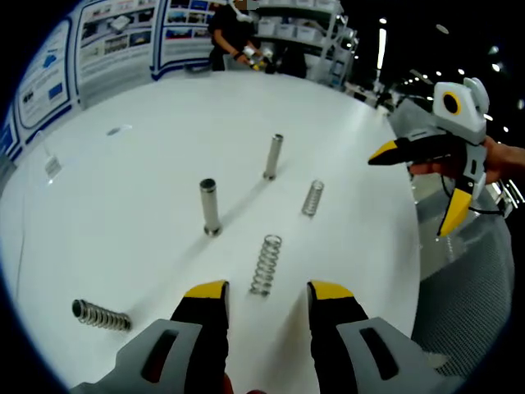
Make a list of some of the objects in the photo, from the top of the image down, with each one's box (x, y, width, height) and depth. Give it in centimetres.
- white storage bin: [304, 53, 27, 27]; 167.3 cm
- metal pin: [263, 134, 21, 47]; 17.5 cm
- metal pin: [200, 178, 21, 58]; 14.3 cm
- metal spring: [302, 180, 22, 37]; 18.7 cm
- metal spring: [249, 235, 33, 61]; 13.1 cm

